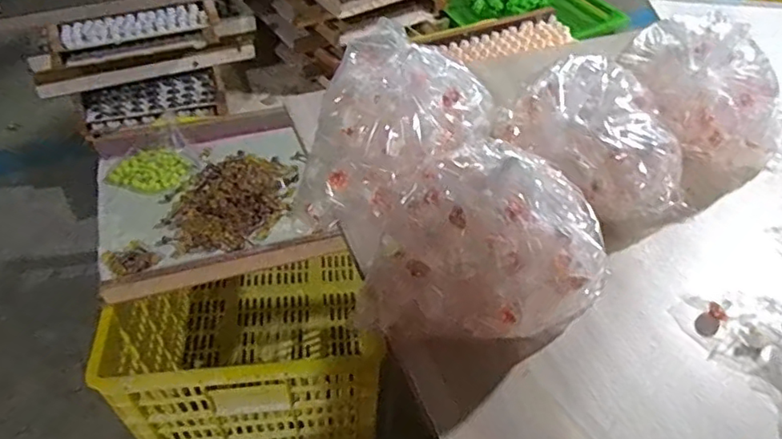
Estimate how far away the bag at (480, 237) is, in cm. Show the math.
Edges: (363, 266), (606, 266)
Actual size ≈ 22.3 cm
Apparent size = 606 - 363 = 243 px
Focal length ≈ 570 px
Distance from the camera = focal length · actual size / apparent size = 570 · 22.3 / 243 = 52.3 cm
